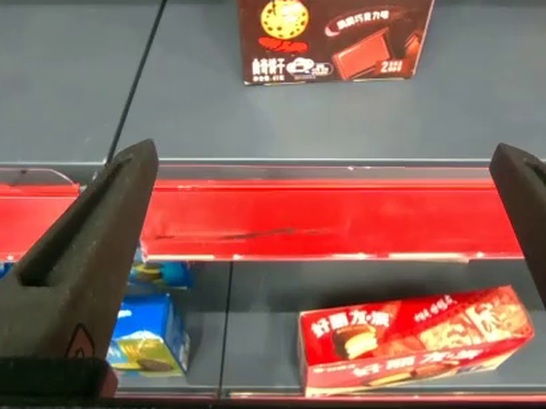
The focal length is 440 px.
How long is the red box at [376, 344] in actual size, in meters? 0.246 m.
